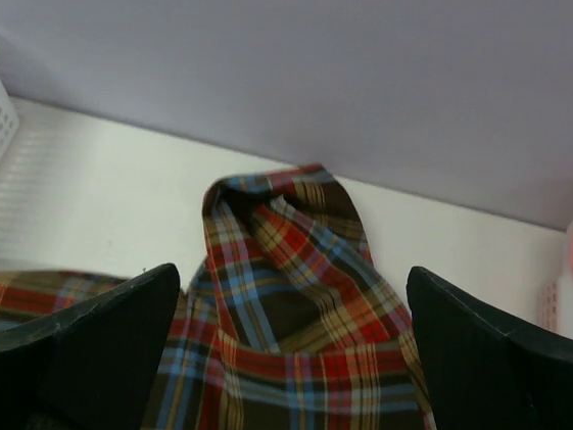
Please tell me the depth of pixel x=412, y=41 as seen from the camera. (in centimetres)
Roughly 23.4 cm.
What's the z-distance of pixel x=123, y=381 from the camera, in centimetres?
Roughly 10.8 cm.
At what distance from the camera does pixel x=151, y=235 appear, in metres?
Roughly 0.398 m.
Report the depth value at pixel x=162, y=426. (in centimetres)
Roughly 32.2 cm.
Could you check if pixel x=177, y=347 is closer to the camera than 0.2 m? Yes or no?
No.
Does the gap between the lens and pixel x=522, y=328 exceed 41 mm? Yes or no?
Yes.
